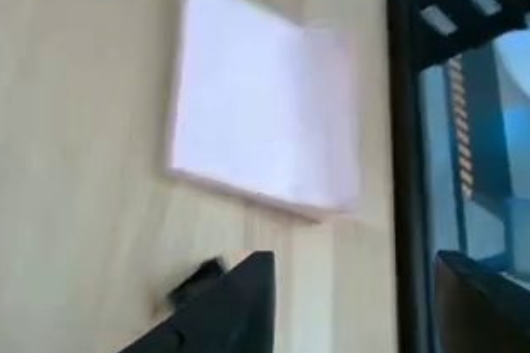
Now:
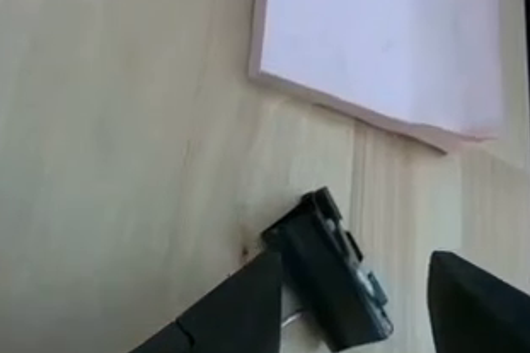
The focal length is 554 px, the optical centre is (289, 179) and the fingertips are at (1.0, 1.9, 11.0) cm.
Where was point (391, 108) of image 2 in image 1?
[274, 190]
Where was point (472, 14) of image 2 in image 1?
[338, 113]
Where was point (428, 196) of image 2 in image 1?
[305, 259]
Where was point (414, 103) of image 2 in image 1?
[292, 184]
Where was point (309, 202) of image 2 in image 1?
[205, 269]
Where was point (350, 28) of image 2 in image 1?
[241, 128]
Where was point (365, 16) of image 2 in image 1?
[253, 118]
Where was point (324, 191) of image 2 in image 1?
[218, 259]
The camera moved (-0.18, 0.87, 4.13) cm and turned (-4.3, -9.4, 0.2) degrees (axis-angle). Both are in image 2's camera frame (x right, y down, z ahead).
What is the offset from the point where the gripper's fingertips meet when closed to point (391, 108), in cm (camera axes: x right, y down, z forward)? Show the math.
In image 1: (274, 190)
Lens distortion: small
Corrected for the turn = (274, 190) rotated by (4.3, 9.4, -0.2) degrees = (365, 148)
Disparity in y = 148 - 108 = 40 px
Pixels from centre = 148 - 179 = -31 px
Depth = (focal length * move down - pixels from centre * move ahead) / disparity = (554 * 0.87 - (-31) * 4.13) / 40 = (481.98 - (-128.03)) / 40 = 610.01 / 40 = 15.3 cm
Right of the camera = (x - centre x) * depth / focal length = (391 - 289) * 15.3 / 554 = 2.8 cm
Down from the camera = (y - centre y) * depth / focal length = (108 - 179) * 15.3 / 554 = -2.0 cm
Offset = (right, down, depth) - fingertips = (2.8, -2.0, 15.3) - (1.0, 1.9, 11.0) = (1.8, -3.9, 4.3) cm
If I closed now, would that point be between the fingertips? no
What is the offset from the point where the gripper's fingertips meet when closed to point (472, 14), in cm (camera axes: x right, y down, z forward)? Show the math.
In image 1: (338, 113)
Lens distortion: small
Corrected for the turn = (338, 113) rotated by (4.3, 9.4, -0.2) degrees = (433, 67)
Disparity in y = 67 - 14 = 53 px
Pixels from centre = 67 - 179 = -112 px
Depth = (focal length * move down - pixels from centre * move ahead) / disparity = (554 * 0.87 - (-112) * 4.13) / 53 = (481.98 - (-462.56)) / 53 = 944.54 / 53 = 17.8 cm
Right of the camera = (x - centre x) * depth / focal length = (472 - 289) * 17.8 / 554 = 5.9 cm
Down from the camera = (y - centre y) * depth / focal length = (14 - 179) * 17.8 / 554 = -5.3 cm
Offset = (right, down, depth) - fingertips = (5.9, -5.3, 17.8) - (1.0, 1.9, 11.0) = (4.9, -7.2, 6.8) cm
If I closed now, would that point be between the fingertips? no
